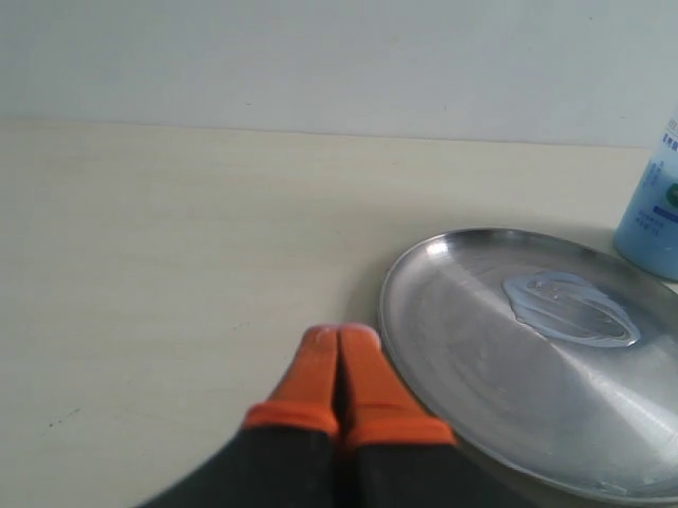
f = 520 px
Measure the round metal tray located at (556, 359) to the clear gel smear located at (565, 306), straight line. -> Approx. 65 millimeters.
